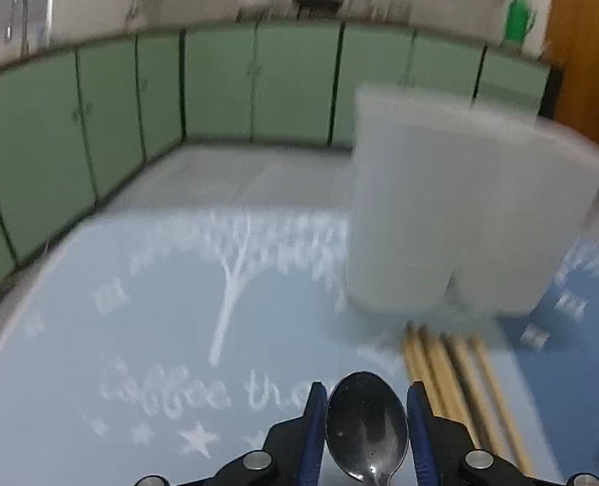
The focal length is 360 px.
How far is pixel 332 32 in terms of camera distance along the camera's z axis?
1.663 m

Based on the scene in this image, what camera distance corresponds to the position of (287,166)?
1.829m

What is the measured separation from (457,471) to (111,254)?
29.0 cm

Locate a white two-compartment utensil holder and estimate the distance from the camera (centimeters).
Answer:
(460, 210), 17.6 centimeters

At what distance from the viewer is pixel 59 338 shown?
198mm

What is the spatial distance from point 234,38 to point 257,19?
0.163 meters

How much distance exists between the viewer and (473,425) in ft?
0.474

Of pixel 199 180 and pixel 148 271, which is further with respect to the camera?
pixel 199 180

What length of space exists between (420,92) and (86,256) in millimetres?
1840

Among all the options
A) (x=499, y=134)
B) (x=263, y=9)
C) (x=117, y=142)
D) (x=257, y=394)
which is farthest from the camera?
(x=263, y=9)

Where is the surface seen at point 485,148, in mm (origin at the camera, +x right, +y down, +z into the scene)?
(86, -48, 152)

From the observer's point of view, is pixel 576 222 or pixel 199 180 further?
pixel 199 180

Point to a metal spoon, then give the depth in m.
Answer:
(369,437), 0.105 m

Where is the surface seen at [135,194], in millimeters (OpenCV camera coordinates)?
(-793, -250, 1597)

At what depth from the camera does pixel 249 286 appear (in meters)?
0.239

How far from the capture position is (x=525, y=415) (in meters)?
0.148

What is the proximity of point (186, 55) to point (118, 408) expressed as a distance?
2.206 meters

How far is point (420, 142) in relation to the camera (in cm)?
15.3

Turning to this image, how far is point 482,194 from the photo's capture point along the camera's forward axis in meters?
0.171
